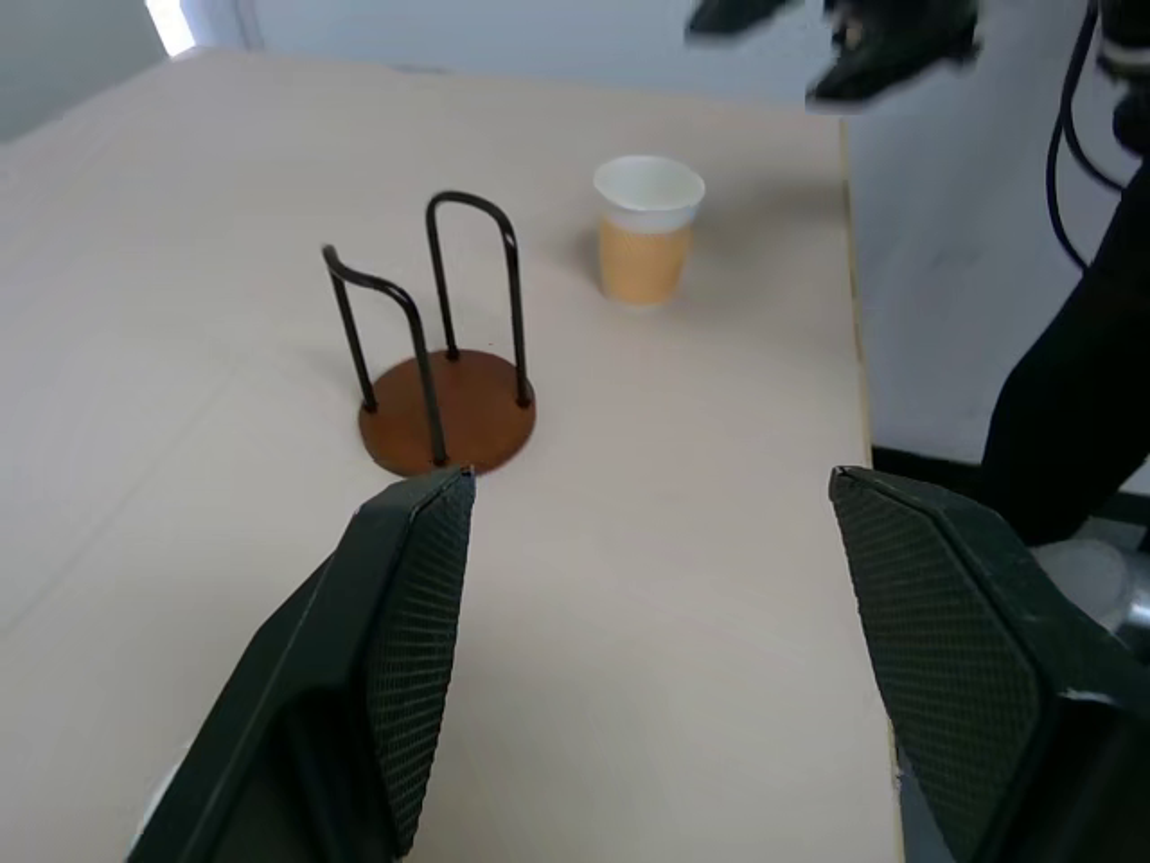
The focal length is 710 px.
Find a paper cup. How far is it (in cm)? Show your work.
Location: (656, 220)
Edge pixels: (649, 155), (649, 304)
Apparent span = 304 − 155 = 149 px
Actual span ≈ 10.1 cm
Distance = focal length × actual span / apparent span = 710 × 10.1 / 149 = 48.1 cm
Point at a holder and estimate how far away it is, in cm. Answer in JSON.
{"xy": [489, 421], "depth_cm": 40.4}
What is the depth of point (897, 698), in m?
0.085
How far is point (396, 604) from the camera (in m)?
0.069
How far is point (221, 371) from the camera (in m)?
0.443
